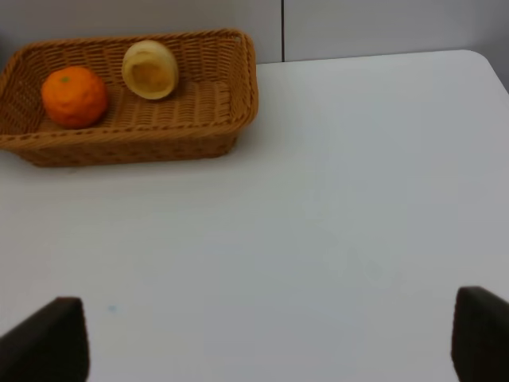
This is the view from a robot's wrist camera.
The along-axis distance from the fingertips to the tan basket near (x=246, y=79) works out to 45 cm.
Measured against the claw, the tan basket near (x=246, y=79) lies left.
